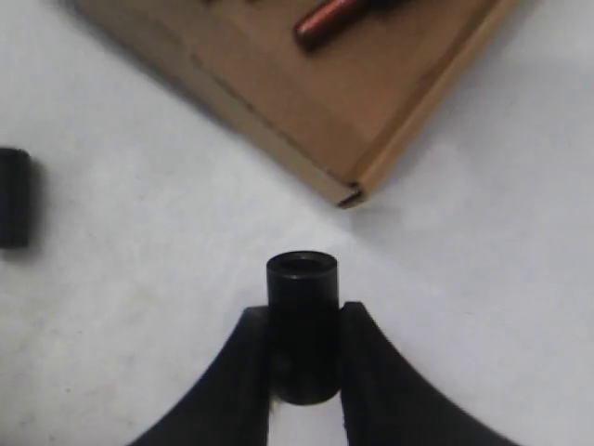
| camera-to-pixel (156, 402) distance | 20.5 centimetres |
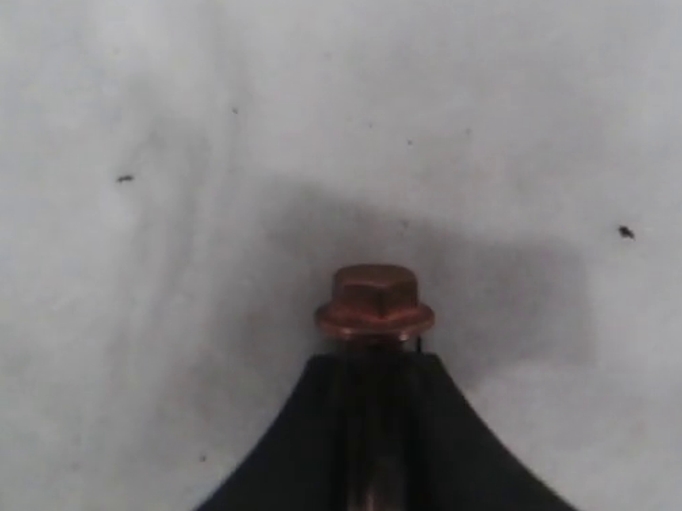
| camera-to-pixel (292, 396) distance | 10.0 centimetres |
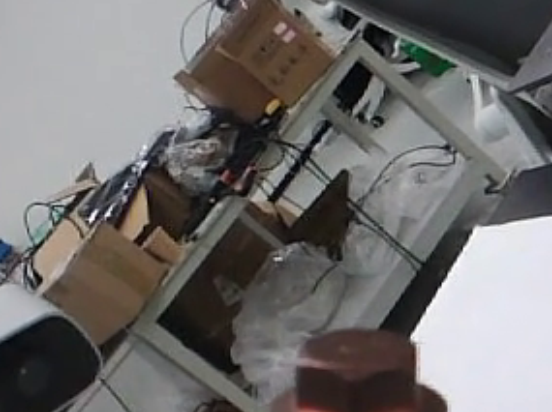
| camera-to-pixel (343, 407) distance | 10.2 centimetres |
